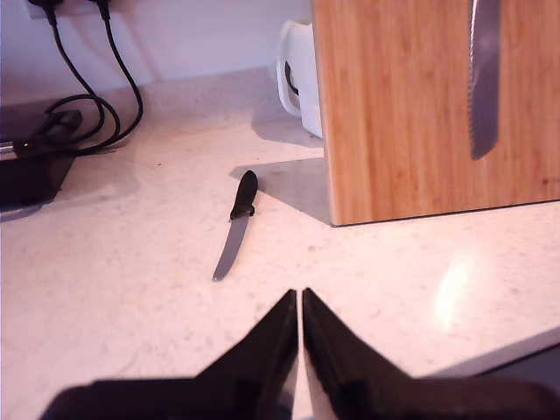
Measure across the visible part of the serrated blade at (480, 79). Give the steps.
Real span ≈ 2.8 cm
Edges: (469, 79), (498, 80)
Span in pixels = √((498 − 469)² + (80 − 79)²) = 29 px
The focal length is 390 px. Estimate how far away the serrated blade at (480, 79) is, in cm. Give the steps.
Depth = focal length × real span ÷ span in pixels = 390 × 2.8 ÷ 29 = 37.7 cm
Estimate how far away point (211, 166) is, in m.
0.543
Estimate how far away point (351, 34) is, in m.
0.330
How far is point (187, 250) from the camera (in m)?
0.367
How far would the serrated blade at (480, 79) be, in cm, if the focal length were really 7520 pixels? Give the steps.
Depth = focal length × real span ÷ span in pixels = 7520 × 2.8 ÷ 29 = 726.1 cm
